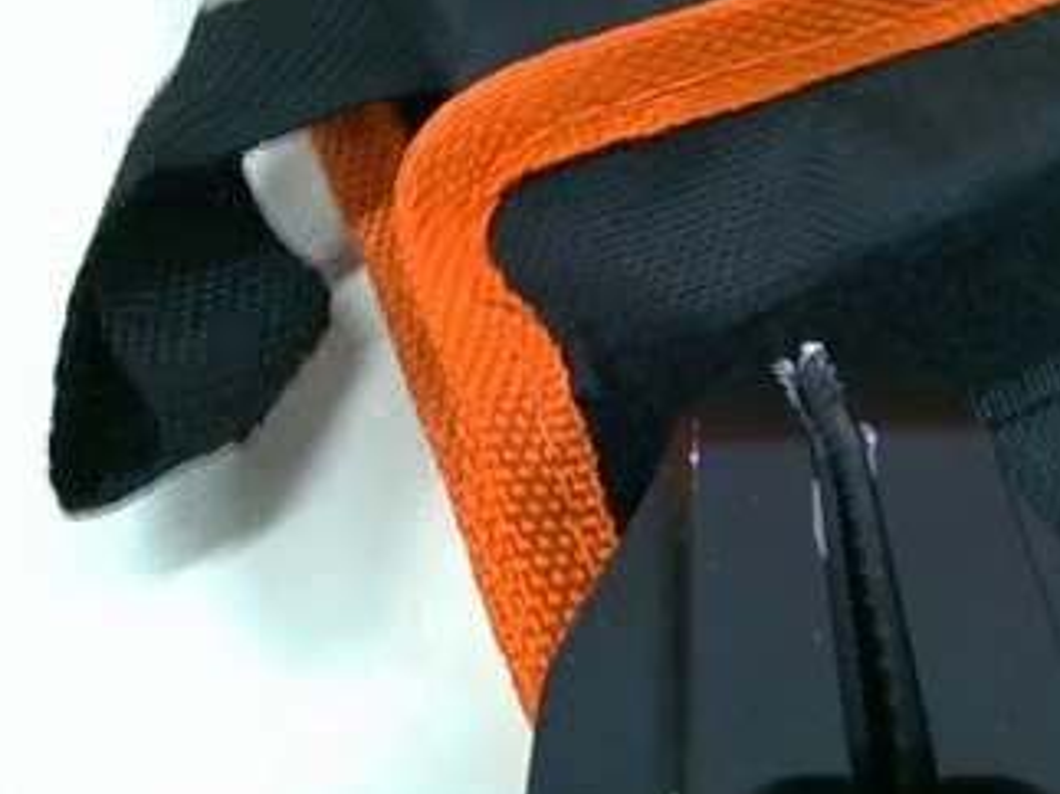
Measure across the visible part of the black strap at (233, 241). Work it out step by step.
True size ≈ 2.0 cm
Endpoints: (113, 185), (324, 284)
Size in pixels = √((324 - 113)² + (284 - 185)²) = 233 px
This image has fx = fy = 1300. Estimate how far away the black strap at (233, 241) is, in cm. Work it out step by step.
Depth = focal length × true size / size in pixels = 1300 × 2.0 / 233 = 11.2 cm
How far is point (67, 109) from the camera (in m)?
0.134
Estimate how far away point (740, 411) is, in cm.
8.7
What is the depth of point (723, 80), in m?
0.115
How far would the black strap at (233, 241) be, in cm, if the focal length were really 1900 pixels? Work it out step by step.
Depth = focal length × true size / size in pixels = 1900 × 2.0 / 233 = 16.3 cm
